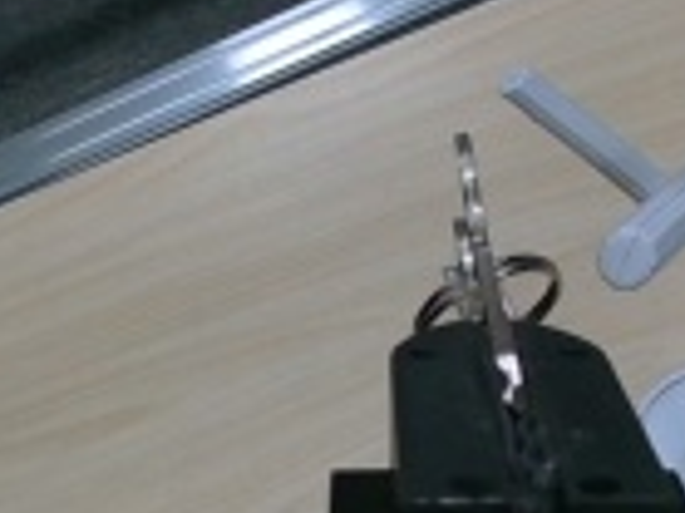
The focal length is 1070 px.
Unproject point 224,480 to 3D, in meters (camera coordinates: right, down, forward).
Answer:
(-0.040, 0.077, 0.362)

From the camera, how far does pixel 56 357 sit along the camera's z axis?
1.326ft

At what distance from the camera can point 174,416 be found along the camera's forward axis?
37.9cm

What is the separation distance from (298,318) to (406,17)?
95.9 cm

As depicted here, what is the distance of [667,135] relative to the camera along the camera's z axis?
0.386 m

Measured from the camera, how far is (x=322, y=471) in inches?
13.91

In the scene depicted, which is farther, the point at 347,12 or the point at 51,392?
the point at 347,12

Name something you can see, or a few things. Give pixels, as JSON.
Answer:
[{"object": "peg", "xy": [643, 184]}, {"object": "key", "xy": [480, 249]}]

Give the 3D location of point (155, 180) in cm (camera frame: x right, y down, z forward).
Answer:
(-7.4, -3.0, 43.5)

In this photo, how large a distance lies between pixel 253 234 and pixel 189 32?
3.459 ft

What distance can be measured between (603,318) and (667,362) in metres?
0.027

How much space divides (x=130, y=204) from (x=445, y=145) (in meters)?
0.128

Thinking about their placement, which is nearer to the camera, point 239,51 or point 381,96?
point 381,96

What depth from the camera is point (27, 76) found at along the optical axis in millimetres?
1443

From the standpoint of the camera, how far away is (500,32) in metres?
0.429

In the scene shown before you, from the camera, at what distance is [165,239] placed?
419 millimetres

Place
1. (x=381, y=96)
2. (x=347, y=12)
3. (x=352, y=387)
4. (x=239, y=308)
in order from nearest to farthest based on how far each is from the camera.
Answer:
1. (x=352, y=387)
2. (x=239, y=308)
3. (x=381, y=96)
4. (x=347, y=12)

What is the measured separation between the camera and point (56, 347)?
0.407 m
